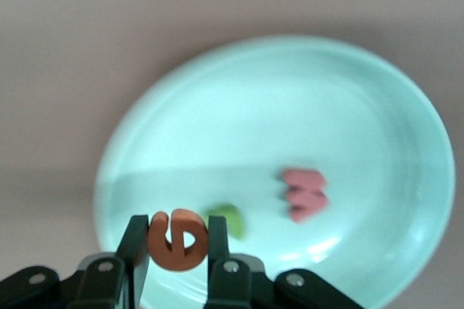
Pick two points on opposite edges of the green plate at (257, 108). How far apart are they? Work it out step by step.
Physical span ≈ 18.7 cm
Opposite edges: (122, 121), (452, 199)
Apparent span = √((452 − 122)² + (199 − 121)²) = 339 px
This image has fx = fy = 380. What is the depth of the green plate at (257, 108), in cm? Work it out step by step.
Distance = focal length × physical span / apparent span = 380 × 18.7 / 339 = 21.0 cm
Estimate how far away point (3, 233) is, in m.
0.229
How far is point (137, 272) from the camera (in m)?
0.136
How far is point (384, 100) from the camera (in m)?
0.199
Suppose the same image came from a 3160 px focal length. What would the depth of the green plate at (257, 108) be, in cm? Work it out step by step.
Distance = focal length × physical span / apparent span = 3160 × 18.7 / 339 = 174.3 cm
